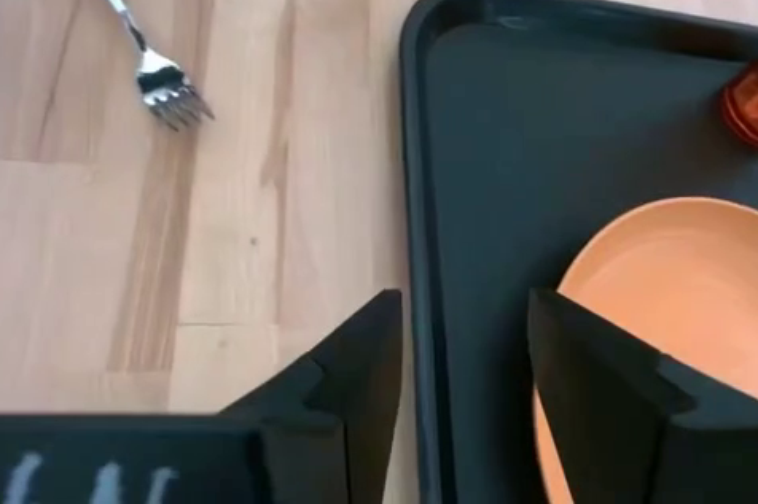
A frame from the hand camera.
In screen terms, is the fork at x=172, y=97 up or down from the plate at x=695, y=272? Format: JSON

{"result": "up"}

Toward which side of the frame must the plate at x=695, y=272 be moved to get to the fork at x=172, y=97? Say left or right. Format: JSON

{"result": "left"}

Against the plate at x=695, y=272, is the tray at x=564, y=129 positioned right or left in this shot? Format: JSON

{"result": "left"}

